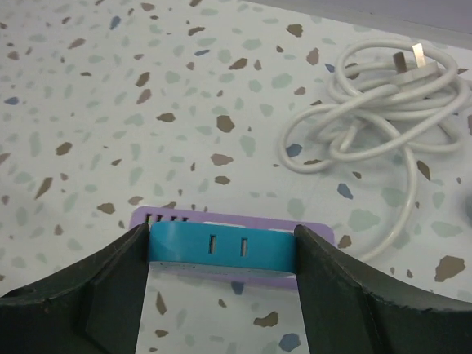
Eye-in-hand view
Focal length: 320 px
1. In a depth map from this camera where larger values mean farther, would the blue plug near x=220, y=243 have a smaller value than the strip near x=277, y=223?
yes
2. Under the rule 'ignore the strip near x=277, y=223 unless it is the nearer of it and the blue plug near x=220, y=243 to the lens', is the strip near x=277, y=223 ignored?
yes
